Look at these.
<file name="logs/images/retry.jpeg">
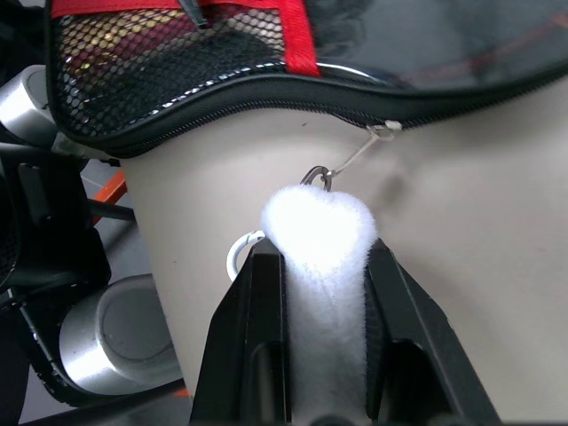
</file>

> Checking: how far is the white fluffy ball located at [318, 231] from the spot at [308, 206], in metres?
0.007
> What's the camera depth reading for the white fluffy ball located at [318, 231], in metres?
0.076
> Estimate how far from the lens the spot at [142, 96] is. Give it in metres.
0.159
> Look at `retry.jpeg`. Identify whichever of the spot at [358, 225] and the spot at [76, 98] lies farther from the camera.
spot at [76, 98]
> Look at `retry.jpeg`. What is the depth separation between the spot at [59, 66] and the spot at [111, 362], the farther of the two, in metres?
0.098
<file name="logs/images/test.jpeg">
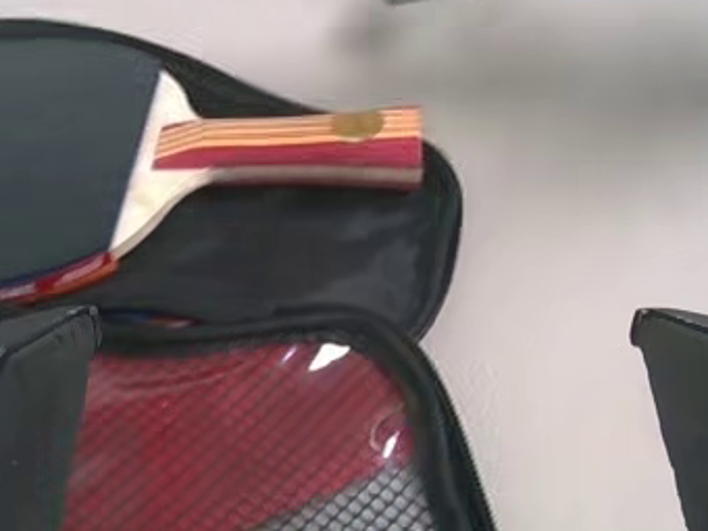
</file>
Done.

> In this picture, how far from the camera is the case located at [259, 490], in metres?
0.212
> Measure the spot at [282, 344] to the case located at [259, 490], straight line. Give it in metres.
0.043
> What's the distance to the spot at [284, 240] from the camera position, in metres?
0.280
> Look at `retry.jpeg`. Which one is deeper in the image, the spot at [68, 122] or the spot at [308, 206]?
spot at [68, 122]
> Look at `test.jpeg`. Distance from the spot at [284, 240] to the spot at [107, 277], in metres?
0.060
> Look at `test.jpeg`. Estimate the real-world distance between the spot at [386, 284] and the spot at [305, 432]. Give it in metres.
0.065
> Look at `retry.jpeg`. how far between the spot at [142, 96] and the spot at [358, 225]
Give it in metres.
0.127
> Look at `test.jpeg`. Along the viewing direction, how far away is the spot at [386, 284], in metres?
0.268
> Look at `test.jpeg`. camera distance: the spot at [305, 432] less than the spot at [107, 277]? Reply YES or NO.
YES
